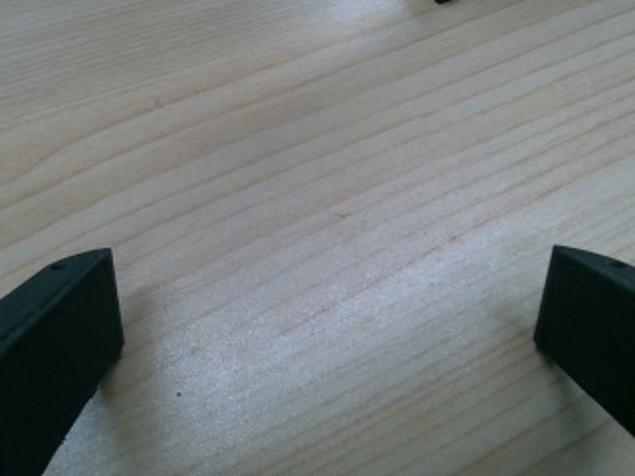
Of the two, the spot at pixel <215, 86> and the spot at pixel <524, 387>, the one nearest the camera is the spot at pixel <524, 387>.
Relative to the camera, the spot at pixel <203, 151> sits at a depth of 15.1 cm.
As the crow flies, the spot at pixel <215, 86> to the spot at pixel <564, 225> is 13.3 cm.
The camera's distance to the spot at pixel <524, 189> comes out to 15.3 cm.
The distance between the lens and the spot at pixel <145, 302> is 12.6 cm.
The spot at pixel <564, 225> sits 14.8 cm from the camera.
